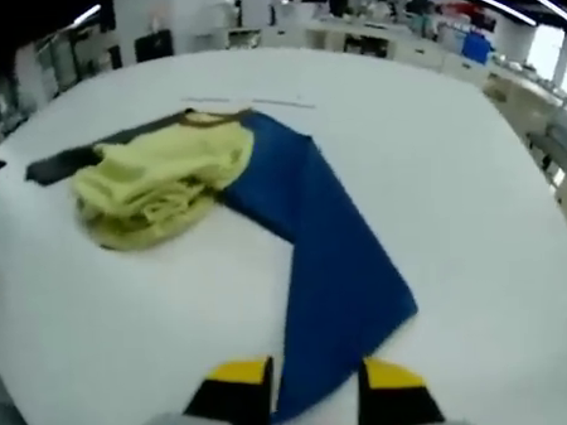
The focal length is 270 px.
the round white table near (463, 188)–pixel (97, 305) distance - 40 cm
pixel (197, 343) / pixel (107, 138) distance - 46 cm
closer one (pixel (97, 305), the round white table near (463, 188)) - Pixel (97, 305)
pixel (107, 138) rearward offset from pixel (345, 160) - 12 cm
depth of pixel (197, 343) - 16 cm
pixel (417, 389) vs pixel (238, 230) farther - Pixel (238, 230)
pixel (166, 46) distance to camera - 216 cm
